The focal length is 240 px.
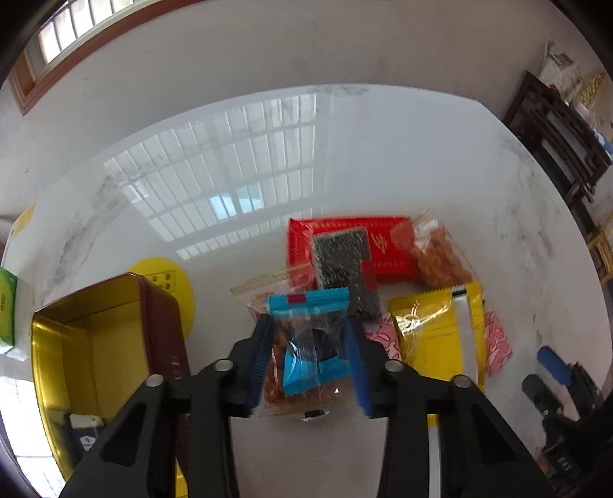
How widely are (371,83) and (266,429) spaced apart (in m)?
1.224

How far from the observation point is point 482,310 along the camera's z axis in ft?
0.436

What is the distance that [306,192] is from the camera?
0.216m

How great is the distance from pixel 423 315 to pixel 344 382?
71 mm

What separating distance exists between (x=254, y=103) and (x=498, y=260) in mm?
382

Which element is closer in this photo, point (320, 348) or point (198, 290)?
point (320, 348)

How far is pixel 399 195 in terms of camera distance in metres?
0.217

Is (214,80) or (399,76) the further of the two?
(399,76)

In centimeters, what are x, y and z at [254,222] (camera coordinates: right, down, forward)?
(-4.6, -3.2, 20.1)

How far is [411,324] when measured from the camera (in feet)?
0.485

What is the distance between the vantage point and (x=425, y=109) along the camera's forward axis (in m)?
0.308

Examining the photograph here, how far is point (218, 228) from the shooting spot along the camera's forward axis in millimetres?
198

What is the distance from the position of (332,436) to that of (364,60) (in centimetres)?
117.4

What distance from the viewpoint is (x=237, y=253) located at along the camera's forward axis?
0.188 metres

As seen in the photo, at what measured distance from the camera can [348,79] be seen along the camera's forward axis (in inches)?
31.89

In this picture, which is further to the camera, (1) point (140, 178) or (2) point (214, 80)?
(2) point (214, 80)

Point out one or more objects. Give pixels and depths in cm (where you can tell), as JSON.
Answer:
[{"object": "open tin box", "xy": [92, 345]}, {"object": "black packet", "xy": [345, 264], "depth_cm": 14.0}, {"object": "small blue packet", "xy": [310, 345], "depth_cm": 11.7}, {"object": "yellow packet", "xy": [437, 333], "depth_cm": 13.7}, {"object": "white table", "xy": [383, 153], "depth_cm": 24.5}, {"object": "red packet", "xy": [387, 245], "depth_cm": 17.4}]

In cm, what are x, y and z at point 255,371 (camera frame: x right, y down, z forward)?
(-1.9, 4.1, 7.8)
